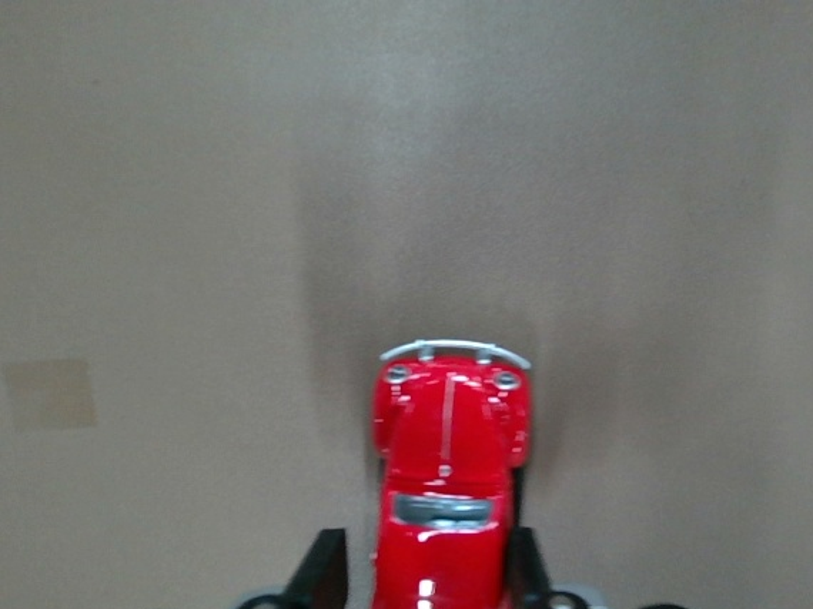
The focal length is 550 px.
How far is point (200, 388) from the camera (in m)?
0.18
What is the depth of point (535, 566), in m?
0.14
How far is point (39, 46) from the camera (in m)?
0.17
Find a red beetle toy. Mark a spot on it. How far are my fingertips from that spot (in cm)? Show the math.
Where the fingertips would meet: at (426, 557), depth ≈ 16.4 cm
Red beetle toy: at (451, 412), depth ≈ 14.4 cm
Ahead = object depth − fingertip depth = 14.4 − 16.4 = -2.0 cm
Right of the fingertips ≈ 0.8 cm
Down from the fingertips ≈ -4.6 cm
Straight-line distance = √(ahead² + right² + down²) = √((-2.0)² + 0.8² + (-4.6)²) = 5.1 cm
